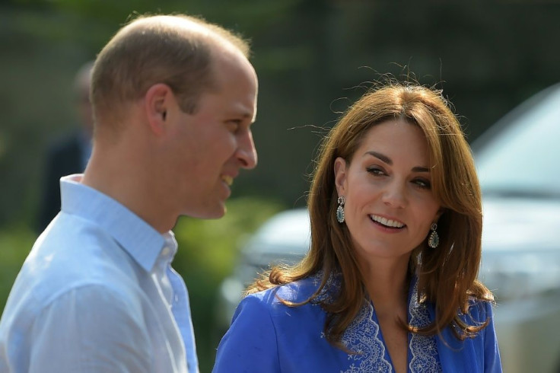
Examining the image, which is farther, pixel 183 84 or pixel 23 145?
pixel 23 145

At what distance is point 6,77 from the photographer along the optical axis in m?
24.4

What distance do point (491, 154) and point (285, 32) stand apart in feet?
43.0

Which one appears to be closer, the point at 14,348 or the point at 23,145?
the point at 14,348

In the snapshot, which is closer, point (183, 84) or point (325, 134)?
point (183, 84)

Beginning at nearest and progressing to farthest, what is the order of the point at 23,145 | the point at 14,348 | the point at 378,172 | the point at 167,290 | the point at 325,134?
the point at 14,348 → the point at 167,290 → the point at 378,172 → the point at 325,134 → the point at 23,145

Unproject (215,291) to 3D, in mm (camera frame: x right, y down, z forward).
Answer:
(-534, 870, 15953)

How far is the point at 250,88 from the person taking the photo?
4.78 metres

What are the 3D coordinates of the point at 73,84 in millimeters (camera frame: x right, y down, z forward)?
(-2672, -1314, 24828)

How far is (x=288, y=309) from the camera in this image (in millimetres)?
5402

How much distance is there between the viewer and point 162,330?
432 centimetres

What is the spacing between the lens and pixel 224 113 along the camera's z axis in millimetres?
4629

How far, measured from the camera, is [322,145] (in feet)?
20.7

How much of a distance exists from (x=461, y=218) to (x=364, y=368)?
2.55 feet

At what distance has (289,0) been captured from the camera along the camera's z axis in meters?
22.0

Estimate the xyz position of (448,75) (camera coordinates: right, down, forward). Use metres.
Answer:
(2.17, -1.43, 24.73)

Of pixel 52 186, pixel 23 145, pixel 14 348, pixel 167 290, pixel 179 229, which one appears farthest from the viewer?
pixel 23 145

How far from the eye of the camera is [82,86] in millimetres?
13352

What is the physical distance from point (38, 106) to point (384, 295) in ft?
63.2

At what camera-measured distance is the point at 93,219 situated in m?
4.33

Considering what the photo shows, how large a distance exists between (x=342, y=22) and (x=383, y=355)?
798 inches

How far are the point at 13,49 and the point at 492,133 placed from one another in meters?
12.6

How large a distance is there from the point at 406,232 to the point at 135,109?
1394 mm
